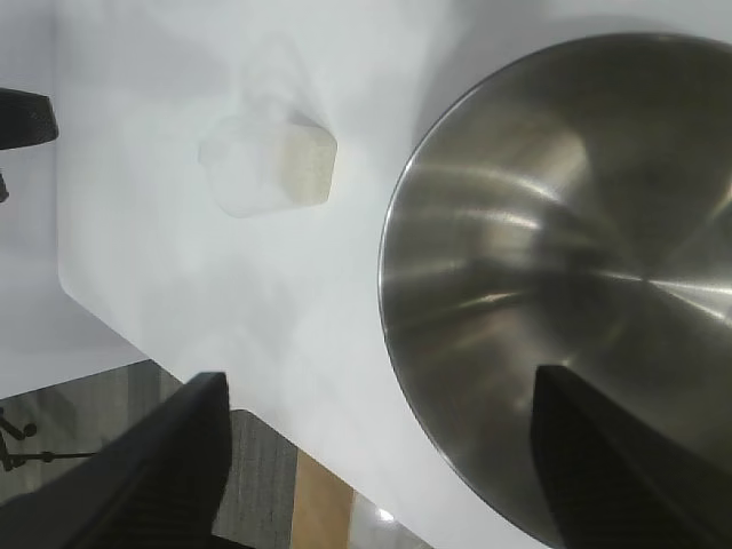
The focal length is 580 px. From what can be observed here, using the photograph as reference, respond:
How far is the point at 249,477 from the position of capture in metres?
1.769

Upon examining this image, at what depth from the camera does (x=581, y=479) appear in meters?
0.098

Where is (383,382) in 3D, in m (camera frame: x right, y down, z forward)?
(0.010, 0.083, 0.404)

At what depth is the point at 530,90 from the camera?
268 mm

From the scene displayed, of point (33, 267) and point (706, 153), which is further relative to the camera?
point (33, 267)

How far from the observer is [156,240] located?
570mm

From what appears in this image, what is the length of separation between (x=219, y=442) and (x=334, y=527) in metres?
0.368

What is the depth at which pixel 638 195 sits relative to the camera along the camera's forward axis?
0.276 metres

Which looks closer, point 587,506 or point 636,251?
point 587,506

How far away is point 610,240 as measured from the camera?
0.944 feet

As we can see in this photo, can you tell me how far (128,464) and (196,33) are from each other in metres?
0.504

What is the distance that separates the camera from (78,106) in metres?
0.654

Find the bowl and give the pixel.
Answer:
(572, 286)

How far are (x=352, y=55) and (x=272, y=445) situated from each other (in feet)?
4.855

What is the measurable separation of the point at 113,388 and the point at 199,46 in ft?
6.532

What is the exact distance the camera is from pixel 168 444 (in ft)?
0.297

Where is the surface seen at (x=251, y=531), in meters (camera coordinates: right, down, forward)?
(-0.356, 0.810, 1.776)

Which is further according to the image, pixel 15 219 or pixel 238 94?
pixel 15 219

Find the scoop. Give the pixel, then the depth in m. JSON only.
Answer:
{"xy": [269, 159], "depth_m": 0.362}
